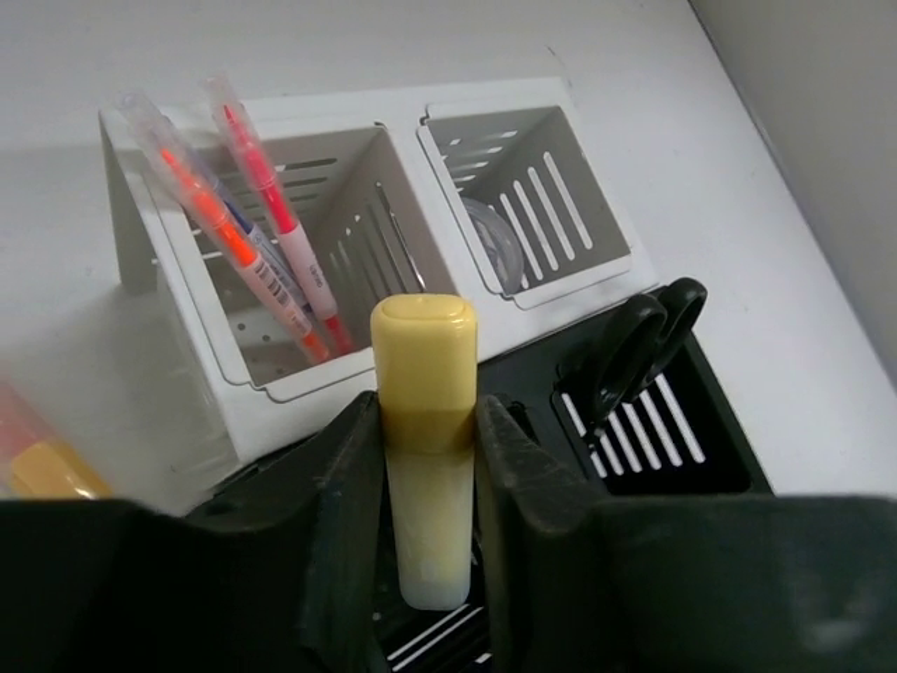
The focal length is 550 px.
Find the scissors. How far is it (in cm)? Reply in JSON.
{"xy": [646, 330], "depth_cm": 20.0}
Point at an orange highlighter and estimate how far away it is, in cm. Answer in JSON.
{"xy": [42, 466], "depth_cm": 21.1}
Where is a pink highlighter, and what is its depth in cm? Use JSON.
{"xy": [229, 112], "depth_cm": 15.3}
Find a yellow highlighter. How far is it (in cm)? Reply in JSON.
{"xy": [422, 332], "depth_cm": 11.6}
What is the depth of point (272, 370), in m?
0.27
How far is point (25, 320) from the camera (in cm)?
23.6
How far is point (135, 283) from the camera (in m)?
0.26
